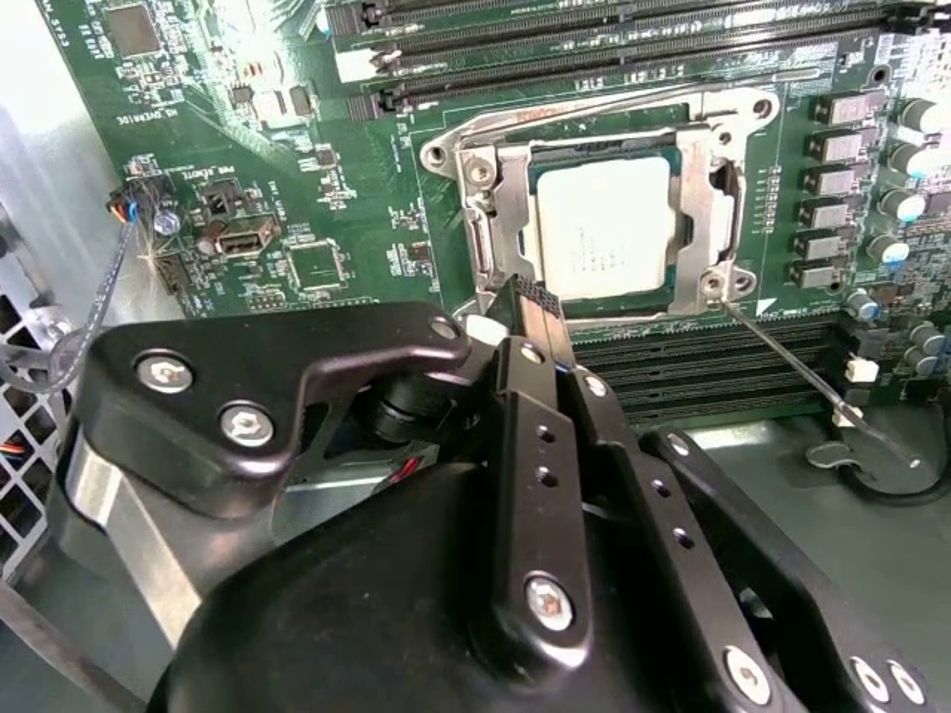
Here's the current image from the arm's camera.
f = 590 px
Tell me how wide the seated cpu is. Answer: 4.2 cm
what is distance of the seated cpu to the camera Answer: 17.4 cm
